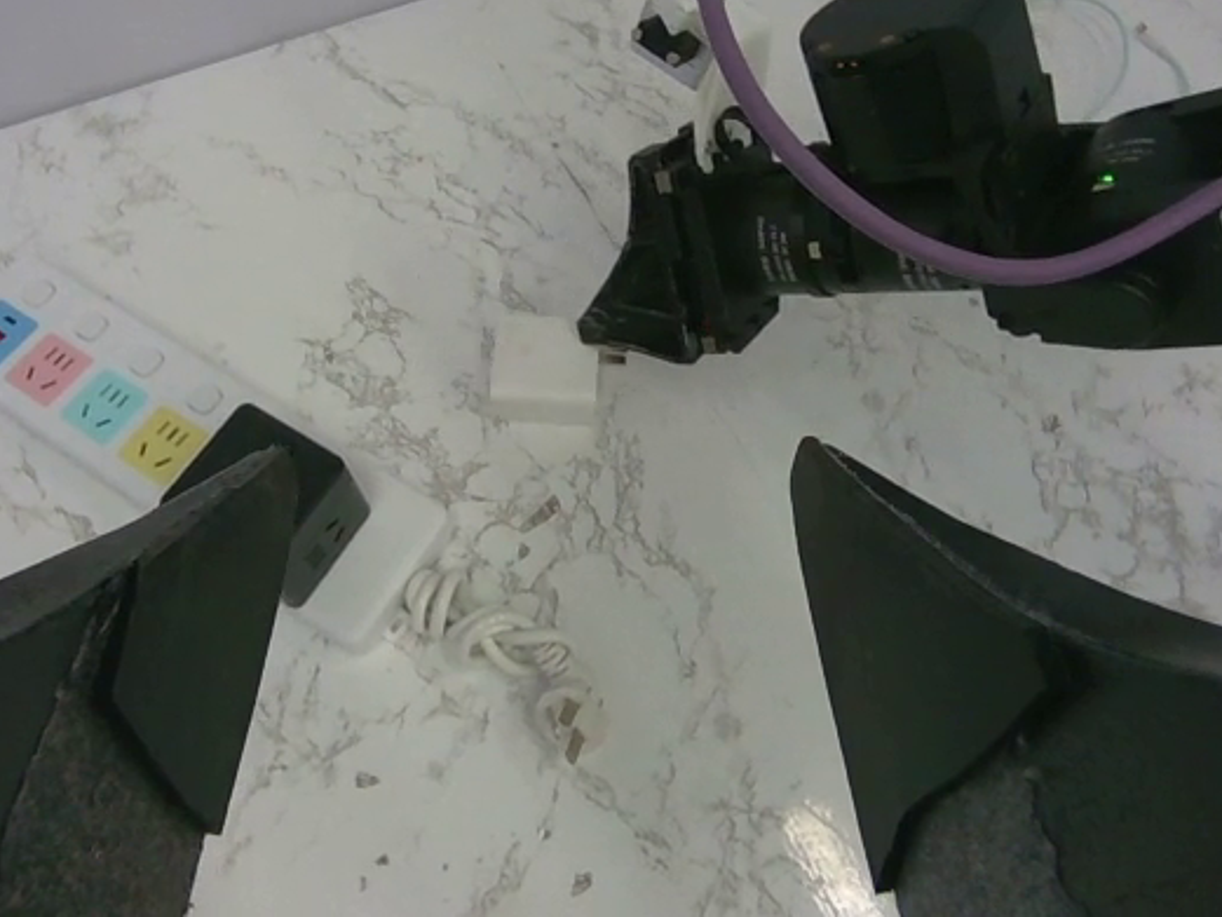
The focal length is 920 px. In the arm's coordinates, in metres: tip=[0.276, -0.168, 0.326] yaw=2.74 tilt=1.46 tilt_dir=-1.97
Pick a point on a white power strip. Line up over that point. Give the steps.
White power strip: at (85, 376)
Where the gripper would land: (554, 783)
Gap right in the picture ~ -0.247 m
Gap up in the picture ~ 0.191 m
Picture right, in the arm's axes = (cos(yaw), sin(yaw)) = (cos(2.74), sin(2.74)) = (-0.920, 0.391)
Picture up, in the arm's axes = (-sin(yaw), cos(yaw)) = (-0.391, -0.920)
Move = gap right * picture right + gap up * picture up = -0.247 * (-0.920, 0.391) + 0.191 * (-0.391, -0.920) = (0.153, -0.272) m
Target = tip + move = (0.276, -0.168) + (0.153, -0.272) = (0.429, -0.440) m
Length of the move = sqrt(0.153**2 + (-0.272)**2) = 0.312 m
Lined up already (within 0.02 m)? 0.312 >= 0.02, so no
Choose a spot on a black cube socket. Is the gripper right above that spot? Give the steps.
Black cube socket: at (331, 505)
Where the gripper would land: (554, 783)
Gap right in the picture ~ -0.095 m
Gap up in the picture ~ 0.099 m
Picture right, in the arm's axes = (cos(yaw), sin(yaw)) = (cos(2.74), sin(2.74)) = (-0.920, 0.391)
Picture up, in the arm's axes = (-sin(yaw), cos(yaw)) = (-0.391, -0.920)
Move = gap right * picture right + gap up * picture up = -0.095 * (-0.920, 0.391) + 0.099 * (-0.391, -0.920) = (0.049, -0.128) m
Target = tip + move = (0.276, -0.168) + (0.049, -0.128) = (0.325, -0.296) m
Length of the move = sqrt(0.049**2 + (-0.128)**2) = 0.137 m
Lined up (within 0.02 m)? 0.137 >= 0.02, so no
